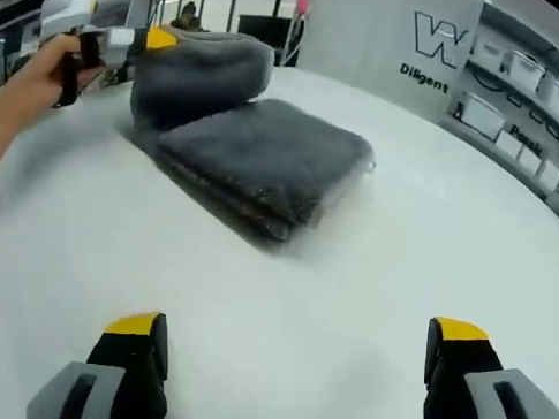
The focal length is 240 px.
Q: How far into the scene is point <252, 319>, counting from the camera (cm)? Just the number.
A: 14
Q: What distance is there between point <252, 319> and point <383, 31> (cm)? Just the number.
A: 274
Q: Work out how much farther point <383, 31> lies from the camera than point <263, 119> does. I need it in cm. Just the number.
A: 158
Q: Does point <264, 38> appear deeper in the image than point <152, 66>? (Y/N)
A: Y
